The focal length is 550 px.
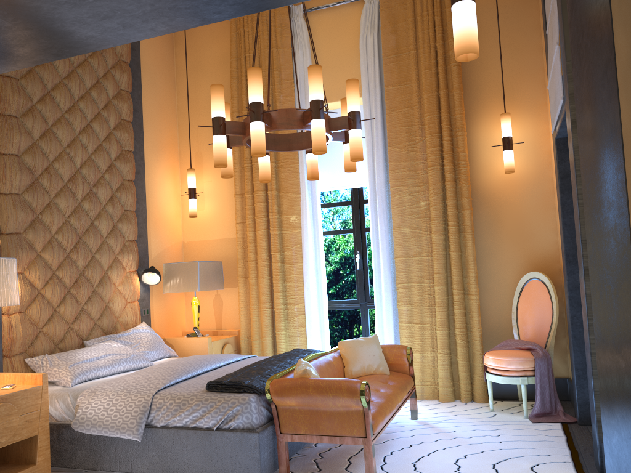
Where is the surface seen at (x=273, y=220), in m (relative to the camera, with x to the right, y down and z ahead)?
(-0.43, -0.29, 5.61)

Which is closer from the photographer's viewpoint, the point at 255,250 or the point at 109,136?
the point at 109,136

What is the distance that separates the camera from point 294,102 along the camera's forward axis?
18.5 feet

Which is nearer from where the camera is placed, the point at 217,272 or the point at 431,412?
the point at 431,412

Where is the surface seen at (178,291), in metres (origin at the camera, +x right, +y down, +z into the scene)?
(-1.35, 0.42, 5.38)

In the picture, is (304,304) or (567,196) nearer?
(567,196)

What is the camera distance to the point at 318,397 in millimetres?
3117

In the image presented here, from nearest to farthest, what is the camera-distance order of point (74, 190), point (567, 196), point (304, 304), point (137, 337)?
1. point (567, 196)
2. point (74, 190)
3. point (137, 337)
4. point (304, 304)

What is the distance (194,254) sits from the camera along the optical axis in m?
6.15

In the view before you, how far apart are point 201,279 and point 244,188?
1.10 m

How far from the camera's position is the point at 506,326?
5.01 m

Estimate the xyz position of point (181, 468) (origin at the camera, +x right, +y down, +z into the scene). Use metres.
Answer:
(-0.80, 1.32, 3.28)

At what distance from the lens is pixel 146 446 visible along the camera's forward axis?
337cm

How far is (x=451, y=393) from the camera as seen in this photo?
16.2ft

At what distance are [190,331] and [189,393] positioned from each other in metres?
2.72

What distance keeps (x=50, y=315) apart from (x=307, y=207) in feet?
8.32

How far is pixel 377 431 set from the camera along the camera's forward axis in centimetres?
320

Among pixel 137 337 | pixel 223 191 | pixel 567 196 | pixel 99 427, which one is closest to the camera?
pixel 99 427

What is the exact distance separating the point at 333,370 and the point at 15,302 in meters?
2.18

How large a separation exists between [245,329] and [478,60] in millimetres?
3513

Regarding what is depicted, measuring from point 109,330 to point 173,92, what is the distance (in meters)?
2.88

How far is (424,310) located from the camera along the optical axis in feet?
16.8

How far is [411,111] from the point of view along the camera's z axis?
17.1 ft
